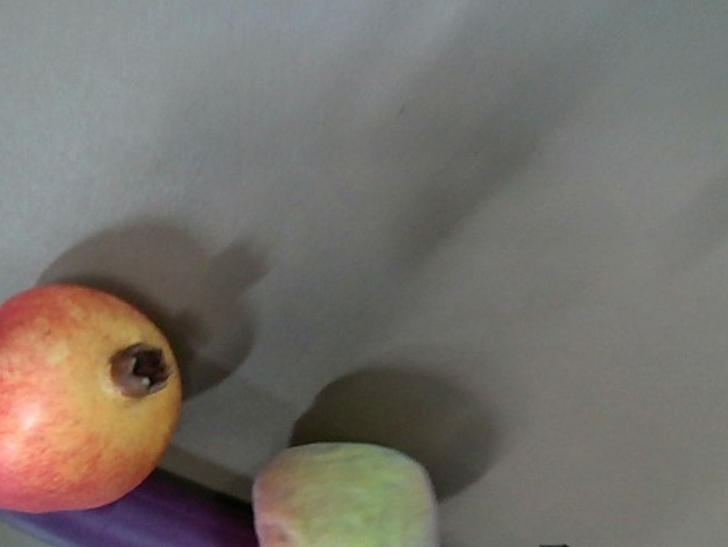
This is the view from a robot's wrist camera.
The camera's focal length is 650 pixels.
Query: What is the direct line distance between the spot at pixel (618, 85) and the peach near (347, 542)?
A) 17.4 cm B) 9.5 cm C) 31.8 cm D) 58.3 cm
Result: A
Query: What is the direct line distance between the spot at pixel (167, 25) and the spot at pixel (395, 439)?
A) 16.9 cm B) 23.8 cm C) 33.5 cm
Result: A
Query: What is the direct line distance between the spot at pixel (104, 232) and the spot at pixel (388, 204)?
A) 5.3 cm B) 1.5 cm C) 2.8 cm D) 10.1 cm
Result: D
Query: What is the direct line distance between the spot at pixel (687, 457) and the spot at pixel (485, 404)?
A) 14.3 cm B) 5.4 cm C) 23.3 cm D) 8.8 cm
Result: D
Query: Estimate how far from the lens the peach near (347, 542) is.
A) 21.7 cm B) 31.7 cm
Result: A
